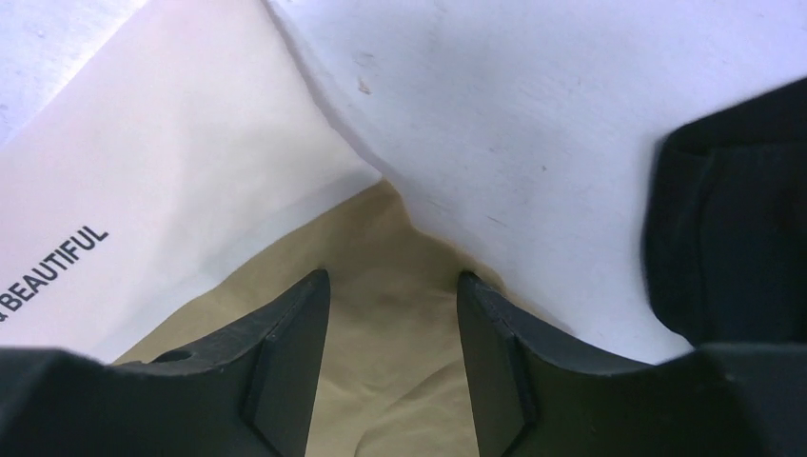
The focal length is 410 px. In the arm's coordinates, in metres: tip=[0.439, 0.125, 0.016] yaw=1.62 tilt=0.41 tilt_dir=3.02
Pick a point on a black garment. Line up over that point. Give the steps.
Black garment: at (724, 254)
Where the gripper would land: (391, 275)
Offset right in the image ≈ 0.121 m
Offset up in the image ≈ 0.010 m
Image right, in the arm's axes = (cos(yaw), sin(yaw)) = (cos(1.62), sin(1.62)) = (-0.049, 0.999)
Image up, in the arm's axes = (-sin(yaw), cos(yaw)) = (-0.999, -0.049)
Move = offset right × image right + offset up × image up = 0.121 × (-0.049, 0.999) + 0.010 × (-0.999, -0.049) = (-0.016, 0.120) m
Target = tip + move = (0.439, 0.125) + (-0.016, 0.120) = (0.423, 0.245) m
Distance to move = √((-0.016)² + 0.120²) = 0.121 m
Already lined up (within 0.02 m)? 0.121 ≥ 0.02, so no
